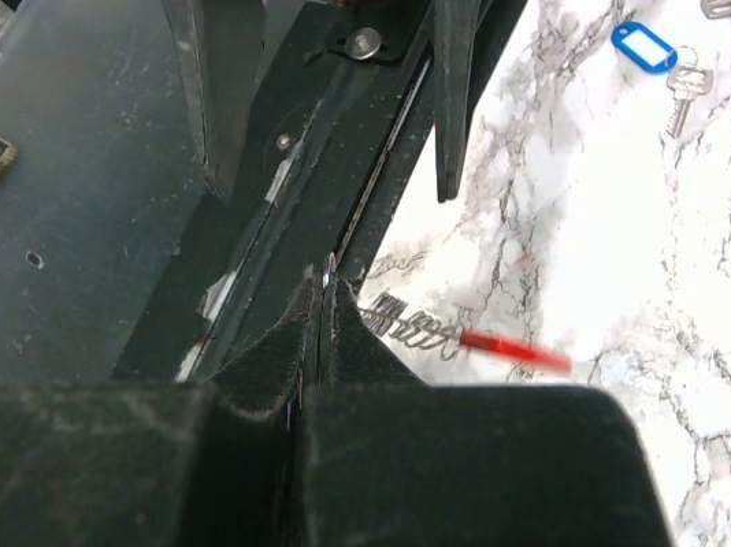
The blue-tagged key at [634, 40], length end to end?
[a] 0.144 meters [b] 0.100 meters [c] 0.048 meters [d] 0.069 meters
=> c
